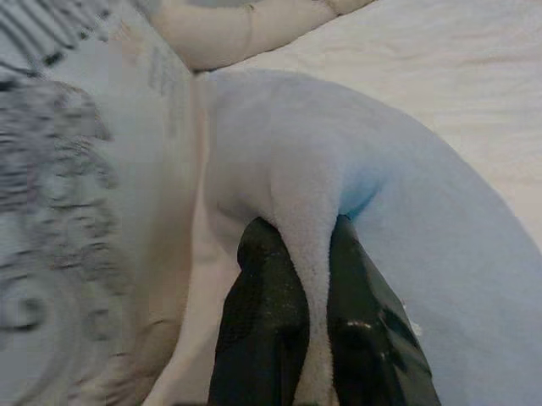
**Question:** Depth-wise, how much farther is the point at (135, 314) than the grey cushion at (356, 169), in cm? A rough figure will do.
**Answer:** Roughly 11 cm.

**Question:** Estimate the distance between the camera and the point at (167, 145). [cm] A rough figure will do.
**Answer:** Close to 38 cm.

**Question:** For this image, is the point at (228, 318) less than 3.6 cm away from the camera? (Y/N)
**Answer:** N

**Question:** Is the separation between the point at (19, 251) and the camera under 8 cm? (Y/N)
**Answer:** N

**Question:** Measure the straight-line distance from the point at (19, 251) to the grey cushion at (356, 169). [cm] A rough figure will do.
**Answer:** About 15 cm, straight-line.

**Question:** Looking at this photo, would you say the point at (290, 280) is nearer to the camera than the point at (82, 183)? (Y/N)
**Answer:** Y

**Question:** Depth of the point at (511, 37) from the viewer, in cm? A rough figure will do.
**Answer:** It's 61 cm away.

